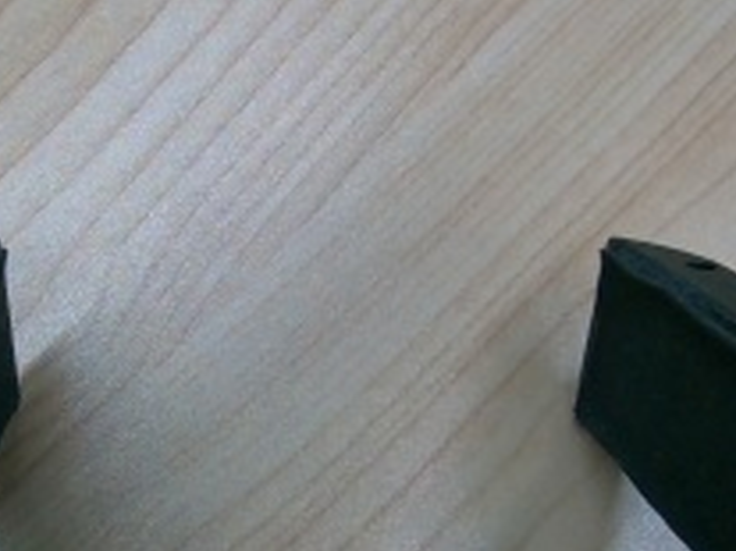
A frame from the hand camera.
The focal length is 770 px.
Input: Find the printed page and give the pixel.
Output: I can't tell, because I don't see any printed page.
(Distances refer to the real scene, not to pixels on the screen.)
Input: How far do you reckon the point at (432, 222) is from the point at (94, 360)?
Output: 2.1 inches
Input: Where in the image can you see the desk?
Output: (240, 97)
